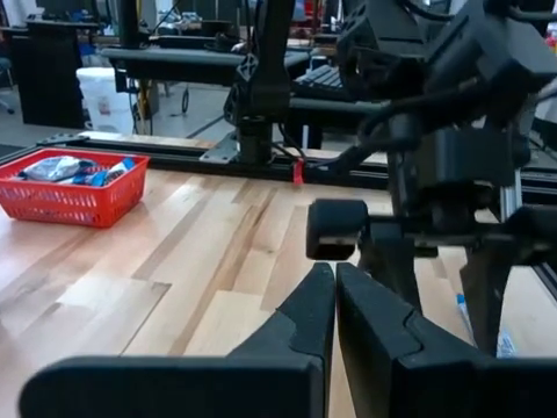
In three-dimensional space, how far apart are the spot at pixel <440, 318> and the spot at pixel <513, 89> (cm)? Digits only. 19.5
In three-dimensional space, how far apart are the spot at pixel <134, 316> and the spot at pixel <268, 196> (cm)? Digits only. 26.8
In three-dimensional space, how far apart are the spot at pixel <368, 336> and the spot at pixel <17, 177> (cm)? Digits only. 52.4
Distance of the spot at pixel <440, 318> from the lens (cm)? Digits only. 31.8
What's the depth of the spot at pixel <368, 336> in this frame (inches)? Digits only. 2.7
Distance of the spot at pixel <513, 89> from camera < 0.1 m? No.
